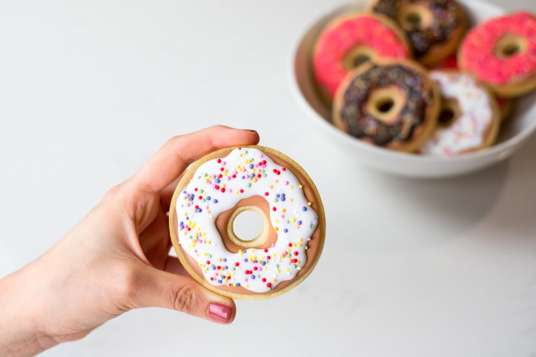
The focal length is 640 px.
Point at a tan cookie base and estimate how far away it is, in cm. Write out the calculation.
Position in the image: (261, 241)
Edge pixels: (173, 243), (324, 212)
Apparent span = √((324 - 173)² + (243 - 212)²) = 154 px
Real span ≈ 8.3 cm
Distance = focal length · real span / apparent span = 640 · 8.3 / 154 = 34.5 cm
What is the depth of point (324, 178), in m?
0.455
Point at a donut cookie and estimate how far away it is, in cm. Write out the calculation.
Position in the image: (239, 195)
Edge pixels: (184, 175), (311, 270)
Apparent span = √((311 - 184)² + (270 - 175)²) = 159 px
Real span ≈ 8.4 cm
Distance = focal length · real span / apparent span = 640 · 8.4 / 159 = 33.8 cm
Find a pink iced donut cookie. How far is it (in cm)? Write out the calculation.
Position in the image: (354, 47)
Edge pixels: (314, 69), (395, 25)
Apparent span = √((395 - 314)² + (69 - 25)²) = 92 px
Real span ≈ 6.8 cm
Distance = focal length · real span / apparent span = 640 · 6.8 / 92 = 47.3 cm
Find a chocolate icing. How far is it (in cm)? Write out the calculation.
Position in the image: (405, 113)
Edge pixels: (342, 120), (429, 88)
Apparent span = √((429 - 342)² + (120 - 88)²) = 93 px
Real span ≈ 6.5 cm
Distance = focal length · real span / apparent span = 640 · 6.5 / 93 = 44.7 cm
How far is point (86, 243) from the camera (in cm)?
34.4
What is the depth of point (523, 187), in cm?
44.3
